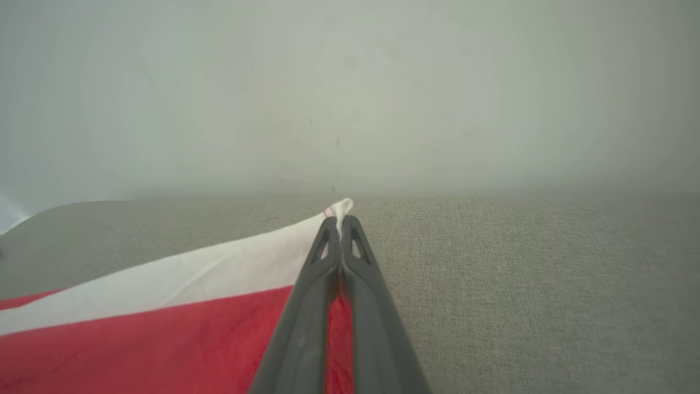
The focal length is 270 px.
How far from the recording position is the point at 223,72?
1.160 feet

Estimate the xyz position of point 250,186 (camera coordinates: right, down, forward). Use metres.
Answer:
(-0.181, -0.059, 0.480)

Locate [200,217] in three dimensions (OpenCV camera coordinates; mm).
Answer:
(-190, -2, 335)

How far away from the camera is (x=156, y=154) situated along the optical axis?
0.478 m

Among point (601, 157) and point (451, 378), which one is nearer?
point (451, 378)

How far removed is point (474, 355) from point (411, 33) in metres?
0.306

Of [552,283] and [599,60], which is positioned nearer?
[552,283]

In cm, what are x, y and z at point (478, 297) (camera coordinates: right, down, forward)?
(8.4, 5.2, 17.5)

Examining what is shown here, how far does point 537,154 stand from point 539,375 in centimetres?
29.3

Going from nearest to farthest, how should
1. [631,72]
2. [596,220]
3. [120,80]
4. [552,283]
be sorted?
[552,283] → [596,220] → [631,72] → [120,80]

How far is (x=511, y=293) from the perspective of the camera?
6.79 inches

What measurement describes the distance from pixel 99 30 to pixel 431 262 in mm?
530

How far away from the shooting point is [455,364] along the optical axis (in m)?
0.146

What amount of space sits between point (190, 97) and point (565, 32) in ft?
1.538

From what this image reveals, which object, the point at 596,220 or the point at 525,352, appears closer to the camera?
the point at 525,352

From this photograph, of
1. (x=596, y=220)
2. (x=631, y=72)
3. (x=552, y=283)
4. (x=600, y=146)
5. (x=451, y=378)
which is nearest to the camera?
(x=451, y=378)

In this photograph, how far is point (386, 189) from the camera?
16.49 inches

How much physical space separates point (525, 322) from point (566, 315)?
0.081ft

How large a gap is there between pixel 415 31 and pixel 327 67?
10.7 centimetres

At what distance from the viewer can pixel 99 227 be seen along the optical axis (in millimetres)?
376

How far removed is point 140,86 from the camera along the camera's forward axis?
394 mm

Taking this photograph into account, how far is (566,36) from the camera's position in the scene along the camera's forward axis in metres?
0.253

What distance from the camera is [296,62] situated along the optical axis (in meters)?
0.327
